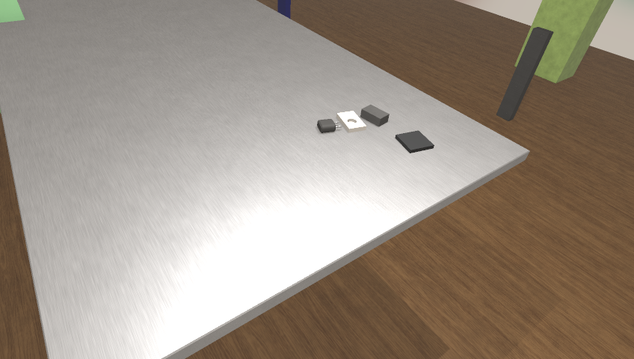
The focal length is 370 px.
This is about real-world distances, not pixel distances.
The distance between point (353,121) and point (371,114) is 4.8 cm.
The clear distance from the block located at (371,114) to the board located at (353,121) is 1.4 cm.
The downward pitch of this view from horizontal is 40 degrees.
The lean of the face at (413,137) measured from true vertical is 90 degrees.
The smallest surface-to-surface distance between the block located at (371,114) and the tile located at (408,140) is 5.5 cm.
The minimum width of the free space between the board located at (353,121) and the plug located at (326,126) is 1.0 cm.
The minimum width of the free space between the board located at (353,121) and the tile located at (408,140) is 7.2 cm.
